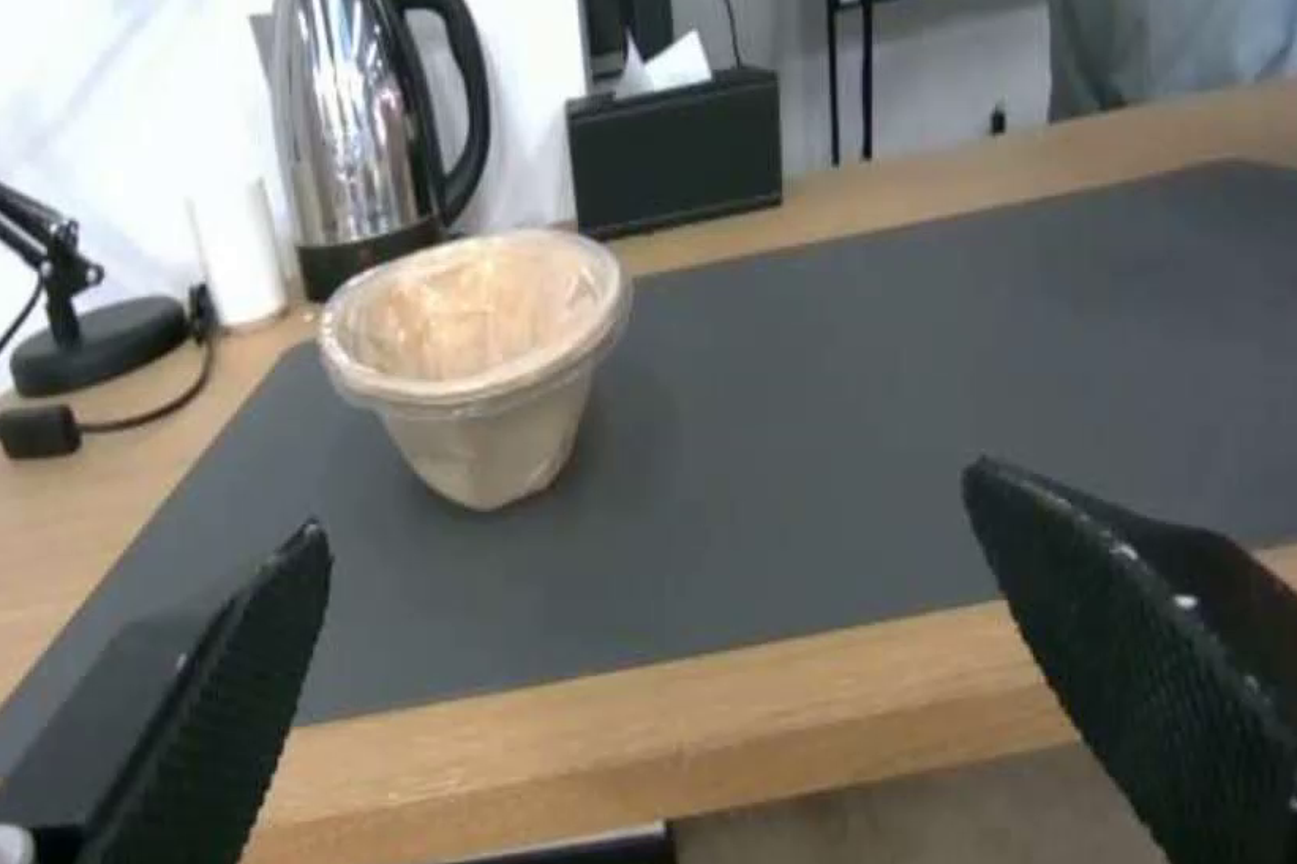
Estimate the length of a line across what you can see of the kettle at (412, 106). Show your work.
True size ≈ 20.0 cm
Opposite edges: (275, 130), (489, 94)
Size in pixels = √((489 - 275)² + (130 - 94)²) = 217 px
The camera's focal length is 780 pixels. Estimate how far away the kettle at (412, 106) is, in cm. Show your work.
Depth = focal length · true size / size in pixels = 780 · 20.0 / 217 = 71.9 cm
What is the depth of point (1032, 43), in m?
2.665
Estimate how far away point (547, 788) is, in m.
0.226
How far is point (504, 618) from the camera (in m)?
0.292
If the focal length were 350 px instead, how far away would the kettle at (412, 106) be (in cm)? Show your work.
Depth = focal length · true size / size in pixels = 350 · 20.0 / 217 = 32.3 cm
